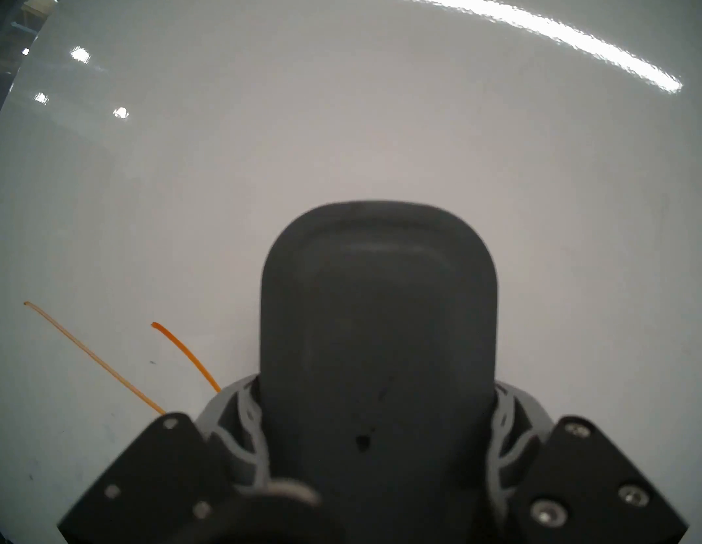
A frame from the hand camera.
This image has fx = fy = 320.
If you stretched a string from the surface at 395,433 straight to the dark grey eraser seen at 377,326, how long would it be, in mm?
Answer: 32 mm or so.
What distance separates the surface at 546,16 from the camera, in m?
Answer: Estimated at 0.187 m.
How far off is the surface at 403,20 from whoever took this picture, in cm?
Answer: Depth: 19.8 cm.
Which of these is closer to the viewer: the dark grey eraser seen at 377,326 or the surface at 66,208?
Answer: The dark grey eraser seen at 377,326, it seems.
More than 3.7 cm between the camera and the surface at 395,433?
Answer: yep
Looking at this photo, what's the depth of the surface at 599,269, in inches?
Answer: It's 7.3 in away.
